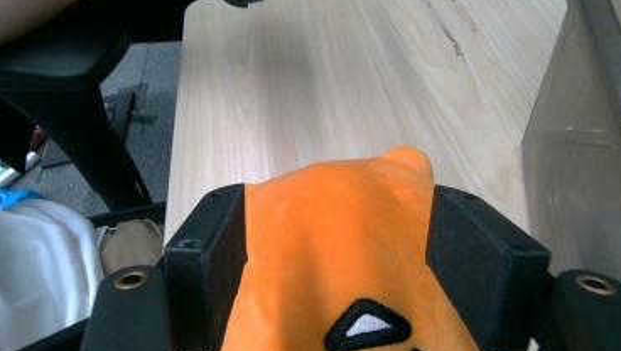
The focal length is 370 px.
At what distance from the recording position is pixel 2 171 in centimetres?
118.6

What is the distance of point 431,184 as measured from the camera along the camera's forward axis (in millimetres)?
172

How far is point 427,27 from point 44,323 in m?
0.417

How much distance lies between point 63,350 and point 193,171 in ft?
0.790

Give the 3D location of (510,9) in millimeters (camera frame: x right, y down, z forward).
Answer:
(189, -158, 353)

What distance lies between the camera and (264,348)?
12.2cm

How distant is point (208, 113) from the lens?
330 millimetres

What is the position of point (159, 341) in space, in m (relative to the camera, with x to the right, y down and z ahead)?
(-0.022, 0.024, 0.052)

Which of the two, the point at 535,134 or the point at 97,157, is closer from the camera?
the point at 535,134

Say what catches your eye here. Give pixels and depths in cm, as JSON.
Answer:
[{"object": "toy", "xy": [350, 292], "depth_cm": 11.8}]

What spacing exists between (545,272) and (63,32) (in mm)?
409

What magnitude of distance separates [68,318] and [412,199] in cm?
29.3

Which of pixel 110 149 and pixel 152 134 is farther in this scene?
pixel 152 134

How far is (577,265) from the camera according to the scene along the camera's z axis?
167 millimetres

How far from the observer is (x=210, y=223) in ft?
0.260

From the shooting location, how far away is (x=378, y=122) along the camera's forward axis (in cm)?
29.7

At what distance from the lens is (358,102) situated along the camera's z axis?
1.025 feet

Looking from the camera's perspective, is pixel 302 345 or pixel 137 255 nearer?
pixel 302 345
